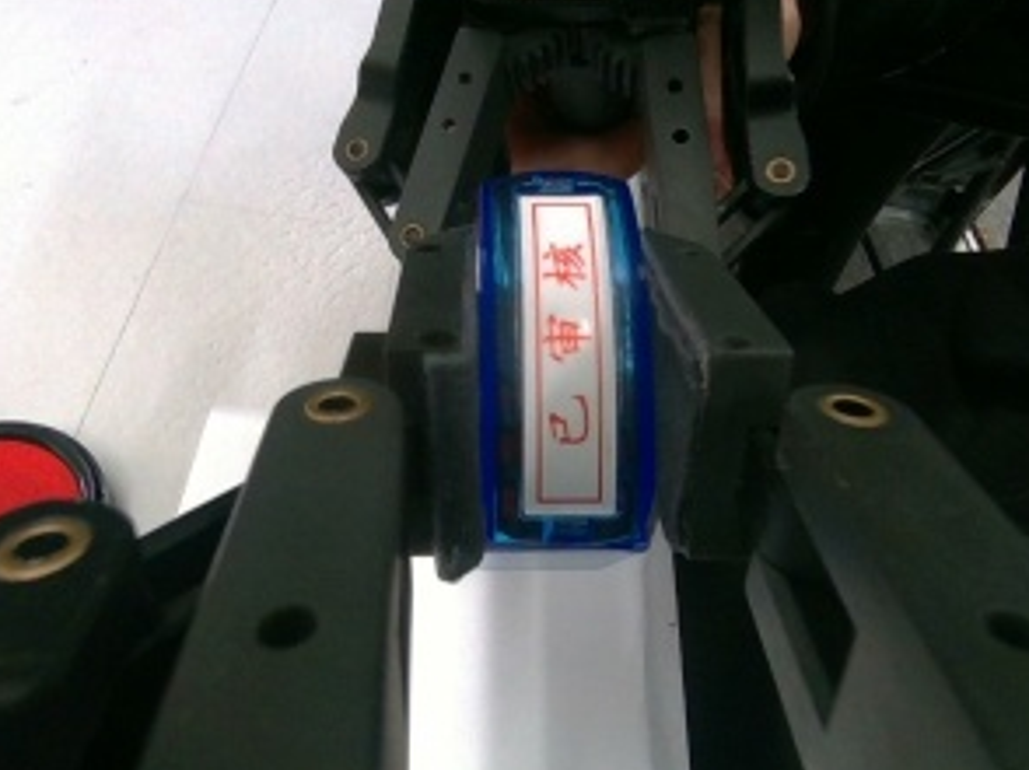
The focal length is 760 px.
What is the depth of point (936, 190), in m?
0.814
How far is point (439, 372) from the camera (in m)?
0.084
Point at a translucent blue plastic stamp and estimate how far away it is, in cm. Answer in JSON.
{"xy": [565, 299], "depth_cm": 10.2}
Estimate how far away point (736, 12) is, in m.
0.146
